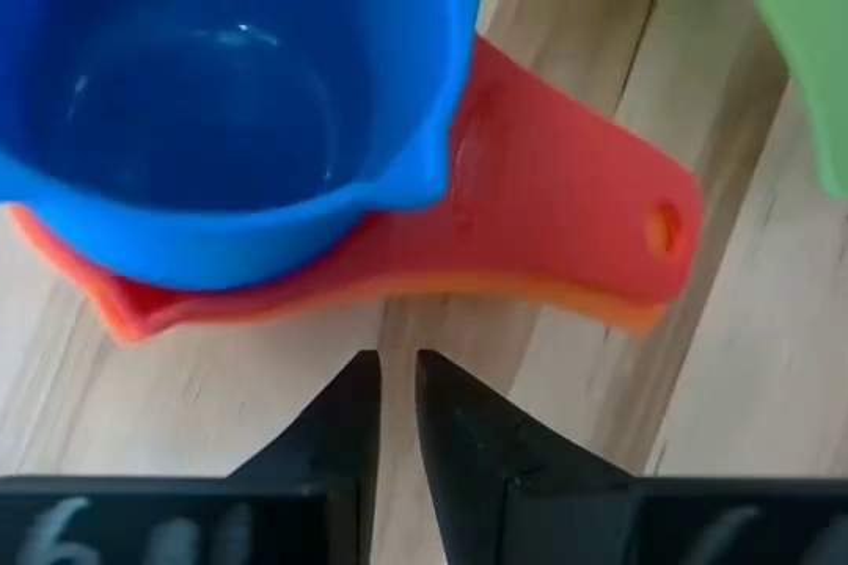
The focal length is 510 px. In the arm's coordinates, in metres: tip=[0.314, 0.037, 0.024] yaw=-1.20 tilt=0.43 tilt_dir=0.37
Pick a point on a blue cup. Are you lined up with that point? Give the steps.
Blue cup: pixel (200, 127)
Going straight down, the gripper lands at: (391, 363)
Offset right in the picture: about -0.045 m
Offset up in the picture: about 0.054 m
Picture right, in the arm's axes = (cos(yaw), sin(yaw)) = (cos(-1.20), sin(-1.20)) = (0.362, -0.932)
Picture up, in the arm's axes = (-sin(yaw), cos(yaw)) = (0.932, 0.362)
Move = offset right * picture right + offset up * picture up = -0.045 * (0.362, -0.932) + 0.054 * (0.932, 0.362) = (0.034, 0.061) m
New position = tip + move = (0.314, 0.037) + (0.034, 0.061) = (0.348, 0.098) m
Length of the move = sqrt(0.034^2 + 0.061^2) = 0.070 m
Lined up (within 0.02 m)? 0.070 >= 0.02, so no
